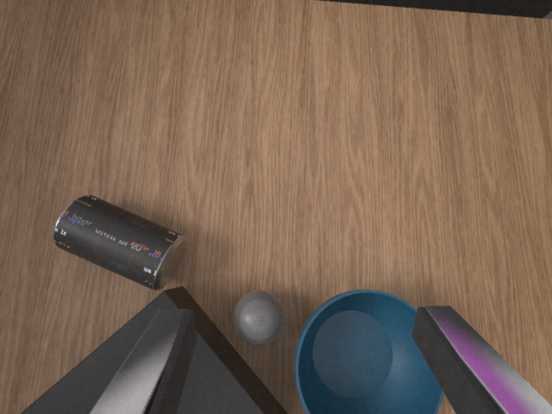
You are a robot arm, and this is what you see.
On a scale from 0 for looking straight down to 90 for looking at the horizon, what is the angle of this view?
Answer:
12°
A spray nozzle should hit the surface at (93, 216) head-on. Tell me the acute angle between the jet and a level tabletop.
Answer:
66°
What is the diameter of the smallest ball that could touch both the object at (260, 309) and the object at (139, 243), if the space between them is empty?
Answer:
8.2 centimetres
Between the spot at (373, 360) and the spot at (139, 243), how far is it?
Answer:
29.4 centimetres
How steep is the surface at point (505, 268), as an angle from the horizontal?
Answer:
0°
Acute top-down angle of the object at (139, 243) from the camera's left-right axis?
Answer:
23°
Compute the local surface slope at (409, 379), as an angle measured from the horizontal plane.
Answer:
58°
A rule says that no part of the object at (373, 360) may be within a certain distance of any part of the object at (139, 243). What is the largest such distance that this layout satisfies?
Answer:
15.4 centimetres
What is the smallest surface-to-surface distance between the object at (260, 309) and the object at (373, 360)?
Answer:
2.0 centimetres
